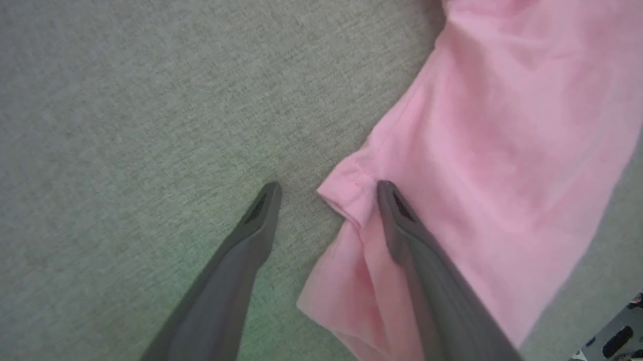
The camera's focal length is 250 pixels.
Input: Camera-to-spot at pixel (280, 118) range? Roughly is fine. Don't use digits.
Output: Eleven centimetres.
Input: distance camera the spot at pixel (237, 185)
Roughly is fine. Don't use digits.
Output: Ten centimetres.
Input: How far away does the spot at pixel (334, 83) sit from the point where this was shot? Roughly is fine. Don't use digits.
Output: Eleven centimetres.
